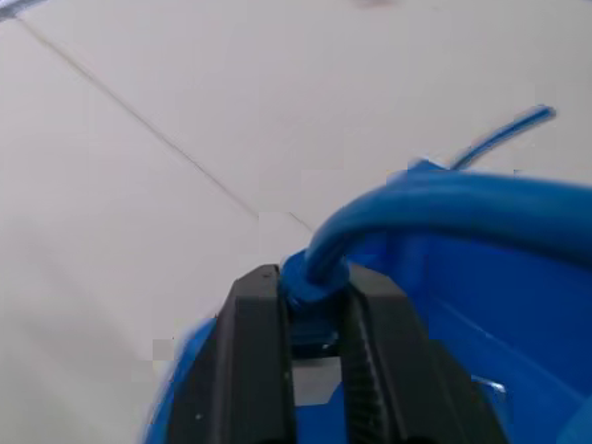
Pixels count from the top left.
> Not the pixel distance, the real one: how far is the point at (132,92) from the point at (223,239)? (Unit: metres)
About 0.24 m apart.
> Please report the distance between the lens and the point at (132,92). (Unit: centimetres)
50 cm or so.
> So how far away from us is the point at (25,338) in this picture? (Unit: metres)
I'd estimate 0.30 m.
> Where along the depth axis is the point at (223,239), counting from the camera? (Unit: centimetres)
34 cm or so.
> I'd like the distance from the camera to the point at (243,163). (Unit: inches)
It's 16 in away.
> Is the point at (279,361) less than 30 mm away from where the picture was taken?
nope
